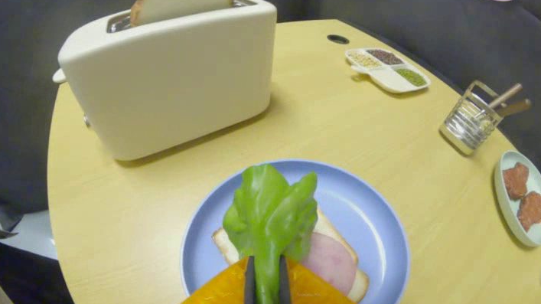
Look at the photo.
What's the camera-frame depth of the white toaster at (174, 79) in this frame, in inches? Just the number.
8.2

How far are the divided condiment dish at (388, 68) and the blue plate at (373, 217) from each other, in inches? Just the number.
14.2

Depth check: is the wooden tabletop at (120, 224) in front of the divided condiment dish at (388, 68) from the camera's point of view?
yes

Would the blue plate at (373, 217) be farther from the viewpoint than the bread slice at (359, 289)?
yes

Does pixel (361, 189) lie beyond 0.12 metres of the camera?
yes

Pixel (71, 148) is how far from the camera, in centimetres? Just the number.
28.6

